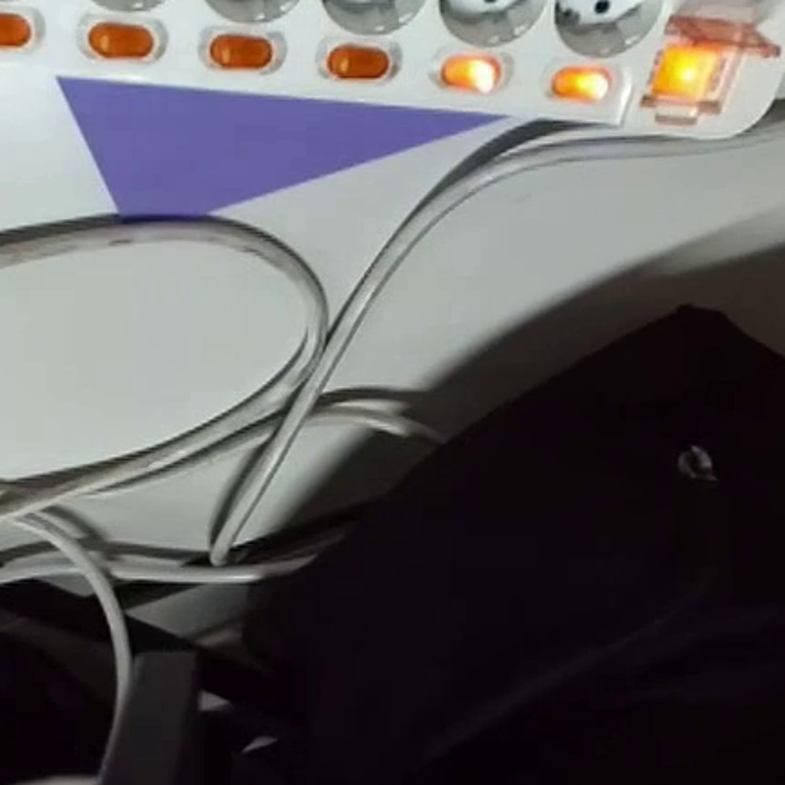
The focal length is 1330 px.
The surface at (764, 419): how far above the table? roughly 79 mm
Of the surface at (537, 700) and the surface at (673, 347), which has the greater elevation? the surface at (537, 700)
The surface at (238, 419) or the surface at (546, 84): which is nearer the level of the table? the surface at (238, 419)
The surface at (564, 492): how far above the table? roughly 94 mm
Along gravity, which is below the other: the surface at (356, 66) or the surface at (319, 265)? the surface at (319, 265)
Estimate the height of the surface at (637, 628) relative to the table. roughly 169 mm
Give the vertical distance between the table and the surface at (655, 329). roughly 19 mm
